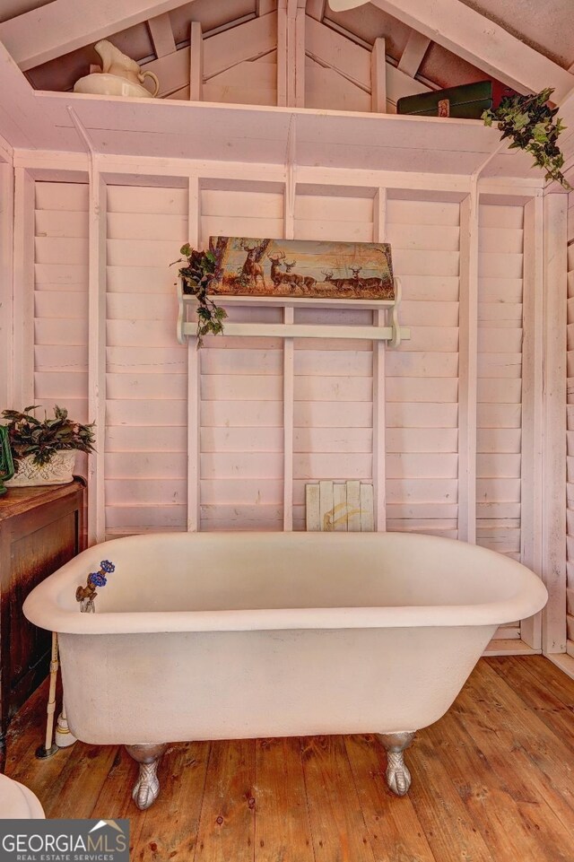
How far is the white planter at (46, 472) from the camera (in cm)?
164.6
